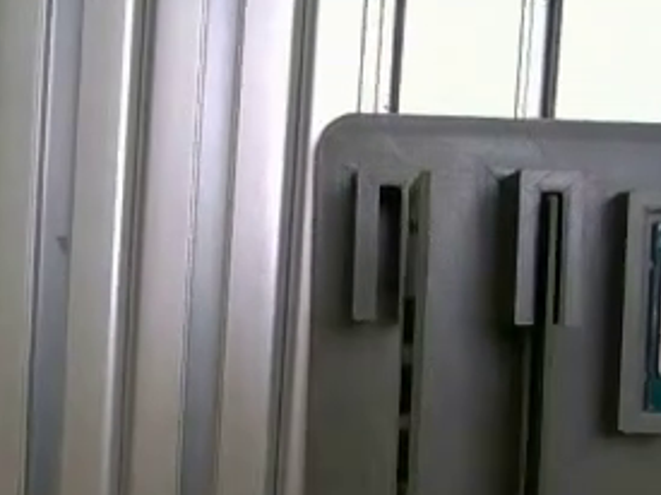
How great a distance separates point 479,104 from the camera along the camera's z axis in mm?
241

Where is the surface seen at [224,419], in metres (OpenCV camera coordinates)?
(-0.027, 0.044, 0.237)

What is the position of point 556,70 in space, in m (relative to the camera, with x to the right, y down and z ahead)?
(0.057, -0.044, 0.242)

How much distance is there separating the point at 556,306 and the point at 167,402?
0.10 metres

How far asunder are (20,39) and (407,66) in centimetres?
9.7

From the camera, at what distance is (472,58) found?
242 millimetres

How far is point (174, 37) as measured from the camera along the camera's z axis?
24.1 centimetres

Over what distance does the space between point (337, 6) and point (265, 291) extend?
0.07 m

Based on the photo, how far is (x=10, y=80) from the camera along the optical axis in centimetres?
23.9

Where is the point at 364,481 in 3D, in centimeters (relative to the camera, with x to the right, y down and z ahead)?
(0.8, 5.8, 23.0)

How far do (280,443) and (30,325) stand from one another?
70 mm

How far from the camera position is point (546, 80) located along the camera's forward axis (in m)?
0.24

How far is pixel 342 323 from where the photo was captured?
232mm

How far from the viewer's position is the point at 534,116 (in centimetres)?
24.3

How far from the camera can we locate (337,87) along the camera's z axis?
0.24 m

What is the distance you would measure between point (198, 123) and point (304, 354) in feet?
0.21

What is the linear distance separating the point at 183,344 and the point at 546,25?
12.3cm

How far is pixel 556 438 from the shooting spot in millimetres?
229
